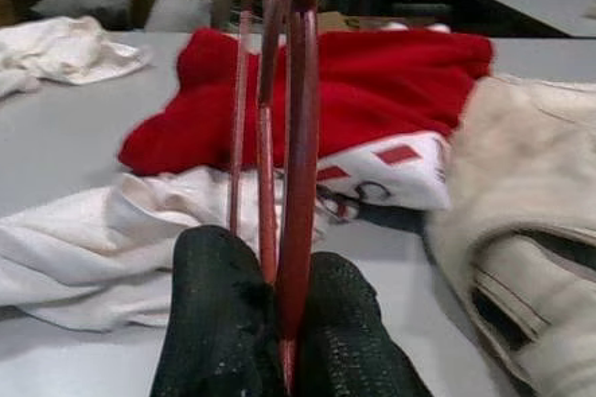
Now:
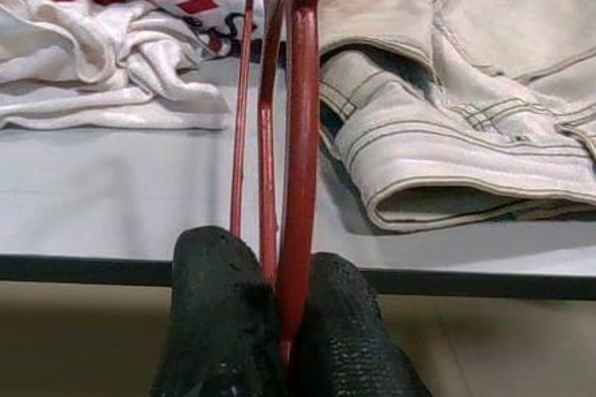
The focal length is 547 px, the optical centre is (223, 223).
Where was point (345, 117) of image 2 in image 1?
[532, 333]
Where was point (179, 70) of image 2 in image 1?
hidden
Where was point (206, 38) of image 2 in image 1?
[333, 205]
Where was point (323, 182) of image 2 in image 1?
out of view
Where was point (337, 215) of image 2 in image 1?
out of view
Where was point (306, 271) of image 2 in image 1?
on the gripper
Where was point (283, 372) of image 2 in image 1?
on the gripper
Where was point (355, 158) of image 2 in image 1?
out of view
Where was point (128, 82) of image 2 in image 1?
hidden
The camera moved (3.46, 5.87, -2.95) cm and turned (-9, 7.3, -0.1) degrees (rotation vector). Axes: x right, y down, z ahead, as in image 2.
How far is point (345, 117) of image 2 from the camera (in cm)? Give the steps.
In image 1: (532, 333)
Lens distortion: small
With the camera's turn undone = (532, 333) rotated by (9, -7.3, 0.1) degrees = (441, 242)
Shift in y = 242 - 117 = 125 px
Pixels from centre = 242 - 223 = 19 px
Depth = (focal length * move down - pixels from centre * move ahead) / shift = (547 * 5.87 - 19 * (-2.95)) / 125 = (3210.89 - (-56.05)) / 125 = 3266.94 / 125 = 26.1 cm
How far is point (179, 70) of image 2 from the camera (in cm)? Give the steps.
In image 1: hidden, so can't triangulate
Depth ≈ 34.7 cm
